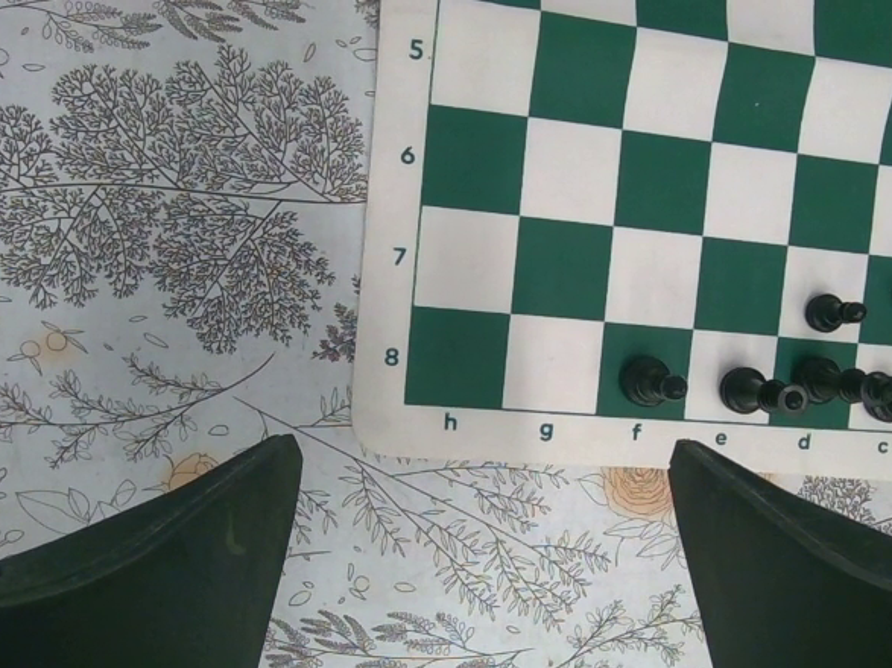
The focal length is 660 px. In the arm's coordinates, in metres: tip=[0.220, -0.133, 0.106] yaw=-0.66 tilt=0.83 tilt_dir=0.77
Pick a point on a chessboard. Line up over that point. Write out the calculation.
Chessboard: at (751, 234)
Where the gripper would land: (450, 405)
Gap right in the picture ≈ 0.120 m
Gap up in the picture ≈ 0.068 m
Picture right, in the arm's axes = (cos(yaw), sin(yaw)) = (cos(-0.66), sin(-0.66)) = (0.790, -0.613)
Picture up, in the arm's axes = (-sin(yaw), cos(yaw)) = (0.613, 0.790)
Move = gap right * picture right + gap up * picture up = 0.120 * (0.790, -0.613) + 0.068 * (0.613, 0.790) = (0.136, -0.020) m
New position = tip + move = (0.220, -0.133) + (0.136, -0.020) = (0.356, -0.153) m
Distance to move = sqrt(0.136^2 + (-0.020)^2) = 0.137 m
Lined up already (within 0.02 m)? 0.137 >= 0.02, so no
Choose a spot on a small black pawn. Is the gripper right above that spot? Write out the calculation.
Small black pawn: at (751, 393)
Where the gripper would land: (450, 405)
Gap right in the picture ≈ 0.115 m
Gap up in the picture ≈ 0.005 m
Picture right, in the arm's axes = (cos(yaw), sin(yaw)) = (cos(-0.66), sin(-0.66)) = (0.790, -0.613)
Picture up, in the arm's axes = (-sin(yaw), cos(yaw)) = (0.613, 0.790)
Move = gap right * picture right + gap up * picture up = 0.115 * (0.790, -0.613) + 0.005 * (0.613, 0.790) = (0.094, -0.067) m
New position = tip + move = (0.220, -0.133) + (0.094, -0.067) = (0.314, -0.200) m
Distance to move = sqrt(0.094^2 + (-0.067)^2) = 0.115 m
Lined up (within 0.02 m)? 0.115 >= 0.02, so no
